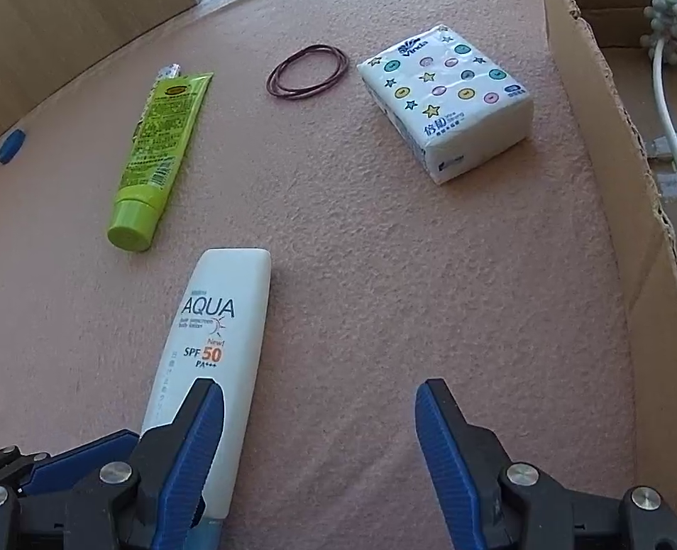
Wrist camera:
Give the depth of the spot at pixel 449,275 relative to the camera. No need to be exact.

roughly 168 millimetres

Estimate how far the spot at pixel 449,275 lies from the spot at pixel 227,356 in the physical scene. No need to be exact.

roughly 92 millimetres

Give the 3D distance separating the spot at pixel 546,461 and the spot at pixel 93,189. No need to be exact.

roughly 337 millimetres

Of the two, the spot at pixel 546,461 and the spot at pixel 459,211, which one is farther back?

the spot at pixel 459,211

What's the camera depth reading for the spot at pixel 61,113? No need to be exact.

roughly 413 millimetres

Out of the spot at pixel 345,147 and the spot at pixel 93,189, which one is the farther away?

the spot at pixel 93,189

